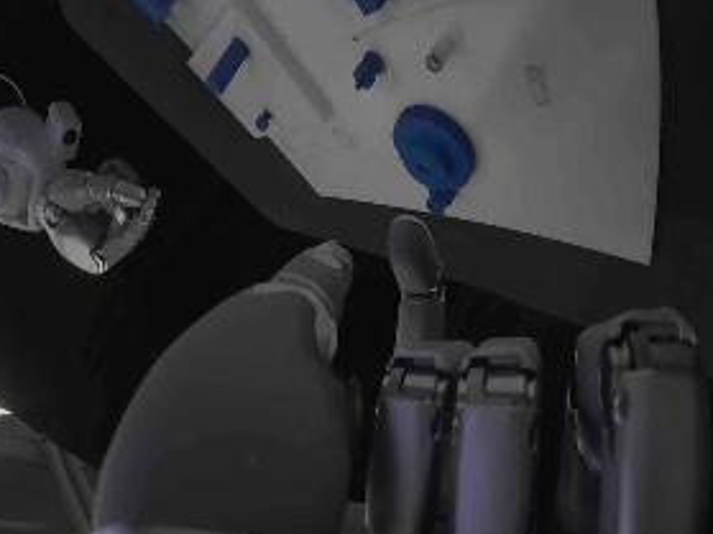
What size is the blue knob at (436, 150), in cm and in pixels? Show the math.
Physical size ≈ 5.7 cm
Endpoints: (409, 107), (459, 187)
Apparent size = √((459 − 409)² + (187 − 107)²) = 94 px
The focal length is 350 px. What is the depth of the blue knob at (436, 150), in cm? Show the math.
Distance from the camera = focal length × physical size / apparent size = 350 × 5.7 / 94 = 21.2 cm
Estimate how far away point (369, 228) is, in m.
0.454
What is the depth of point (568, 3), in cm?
10.2
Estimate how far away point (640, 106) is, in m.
0.112
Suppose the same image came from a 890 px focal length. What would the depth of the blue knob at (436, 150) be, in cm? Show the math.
Distance from the camera = focal length × physical size / apparent size = 890 × 5.7 / 94 = 54.0 cm
